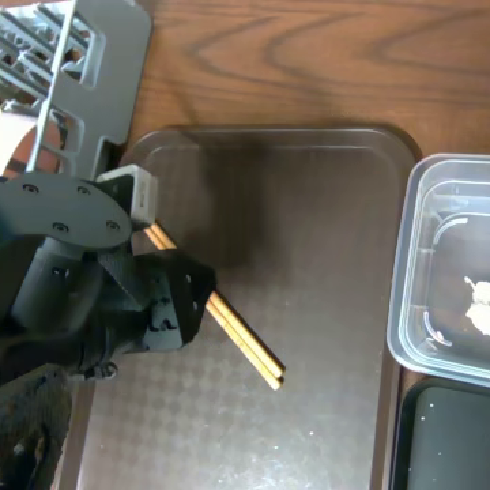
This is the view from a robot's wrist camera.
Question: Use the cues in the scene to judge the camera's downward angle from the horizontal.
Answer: 64°

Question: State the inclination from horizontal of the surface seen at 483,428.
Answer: 2°

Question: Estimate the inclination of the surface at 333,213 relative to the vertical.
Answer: 90°

